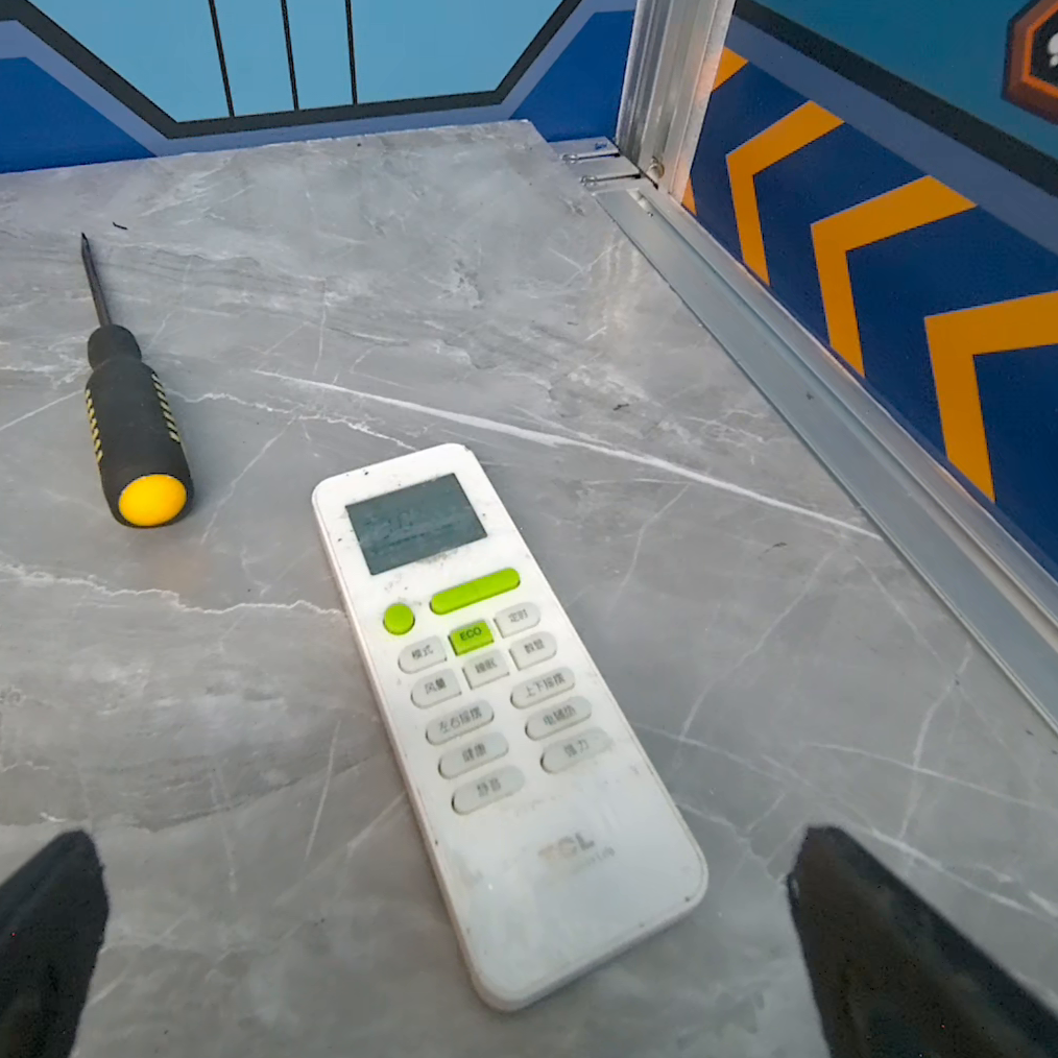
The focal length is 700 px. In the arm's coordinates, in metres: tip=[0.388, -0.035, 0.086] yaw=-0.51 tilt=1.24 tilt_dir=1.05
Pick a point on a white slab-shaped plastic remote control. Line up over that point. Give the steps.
White slab-shaped plastic remote control: at (499, 714)
Where the gripper would land: (433, 992)
Gap right in the image: about 0.016 m
Gap up in the image: about 0.051 m
Image right, in the arm's axes = (cos(yaw), sin(yaw)) = (cos(-0.51), sin(-0.51)) = (0.873, -0.488)
Image up, in the arm's axes = (-sin(yaw), cos(yaw)) = (0.488, 0.873)
Move = gap right * image right + gap up * image up = 0.016 * (0.873, -0.488) + 0.051 * (0.488, 0.873) = (0.039, 0.037) m
Target = tip + move = (0.388, -0.035) + (0.039, 0.037) = (0.427, 0.002) m
Distance to move = sqrt(0.039^2 + 0.037^2) = 0.054 m
Lined up already (within 0.02 m)? 0.054 >= 0.02, so no
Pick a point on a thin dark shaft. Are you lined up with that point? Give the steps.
Thin dark shaft: at (99, 292)
Where the gripper would land: (433, 992)
Gap right in the image: about -0.150 m
Gap up in the image: about 0.242 m
Image right, in the arm's axes = (cos(yaw), sin(yaw)) = (cos(-0.51), sin(-0.51)) = (0.873, -0.488)
Image up, in the arm's axes = (-sin(yaw), cos(yaw)) = (0.488, 0.873)
Move = gap right * image right + gap up * image up = -0.150 * (0.873, -0.488) + 0.242 * (0.488, 0.873) = (-0.013, 0.284) m
Target = tip + move = (0.388, -0.035) + (-0.013, 0.284) = (0.375, 0.249) m
Distance to move = sqrt((-0.013)^2 + 0.284^2) = 0.284 m
Lined up (within 0.02 m)? 0.284 >= 0.02, so no
